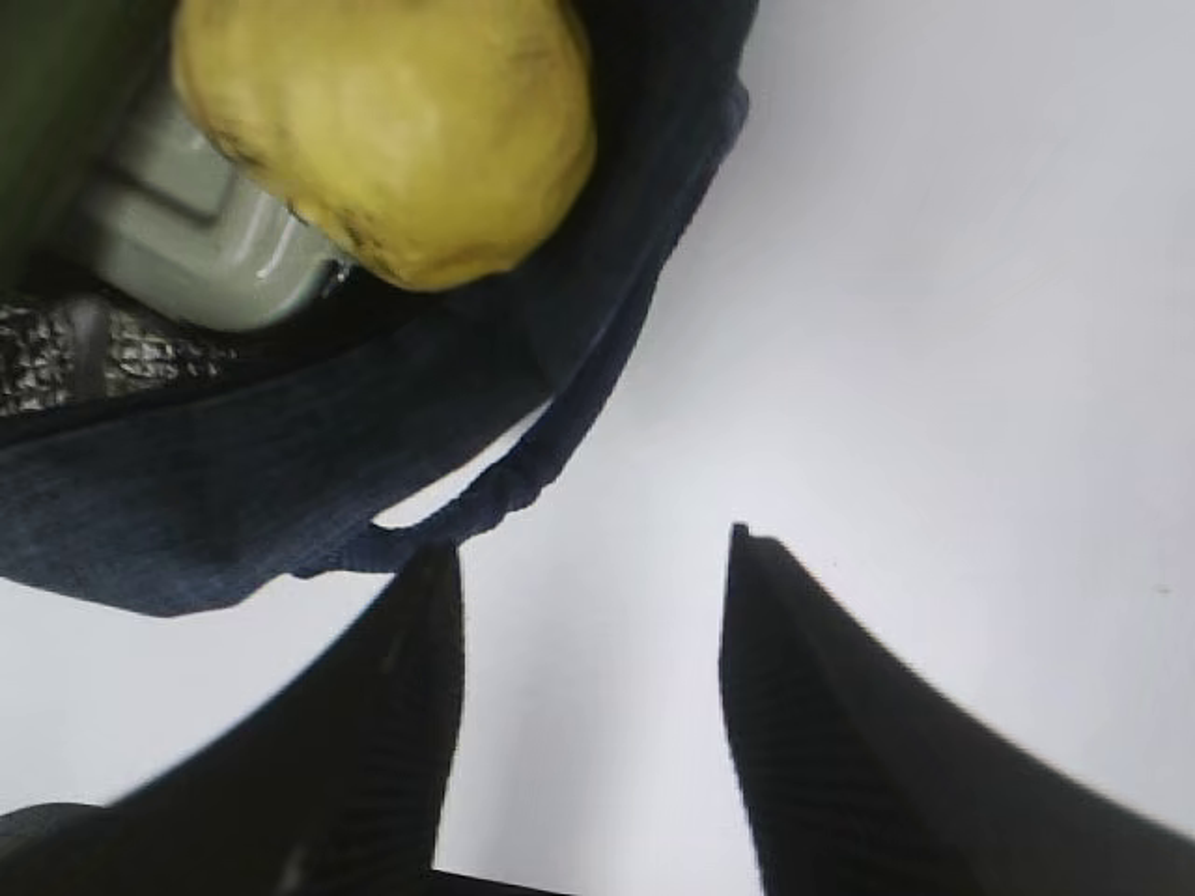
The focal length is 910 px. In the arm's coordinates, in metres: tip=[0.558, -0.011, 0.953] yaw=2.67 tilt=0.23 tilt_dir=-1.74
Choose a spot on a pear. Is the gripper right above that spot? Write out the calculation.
Pear: pixel (391, 133)
Going straight down, the gripper lands at: (620, 388)
Gap right in the image ≈ -0.034 m
Gap up in the image ≈ 0.063 m
Image right, in the arm's axes = (cos(yaw), sin(yaw)) = (cos(2.67), sin(2.67)) = (-0.891, 0.454)
Image up, in the arm's axes = (-sin(yaw), cos(yaw)) = (-0.454, -0.891)
Move = gap right × image right + gap up × image up = -0.034 × (-0.891, 0.454) + 0.063 × (-0.454, -0.891) = (0.002, -0.072) m
Target = tip + move = (0.558, -0.011) + (0.002, -0.072) = (0.560, -0.083) m
Length of the move = √(0.002² + (-0.072)²) = 0.072 m
Lined up (within 0.02 m)? 0.072 ≥ 0.02, so no
